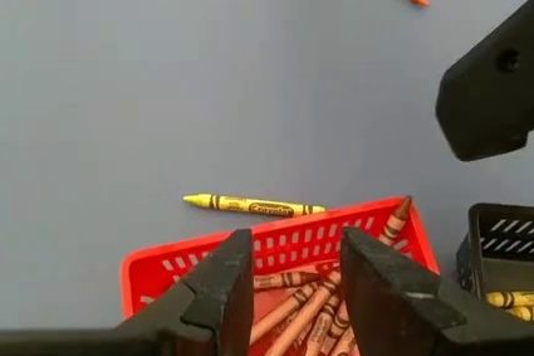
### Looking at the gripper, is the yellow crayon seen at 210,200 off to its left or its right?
Left.

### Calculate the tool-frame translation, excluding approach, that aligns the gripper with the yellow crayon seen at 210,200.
Left by 41 mm; down by 48 mm.

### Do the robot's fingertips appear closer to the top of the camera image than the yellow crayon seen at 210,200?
No.

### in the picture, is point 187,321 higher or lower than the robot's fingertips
Lower.

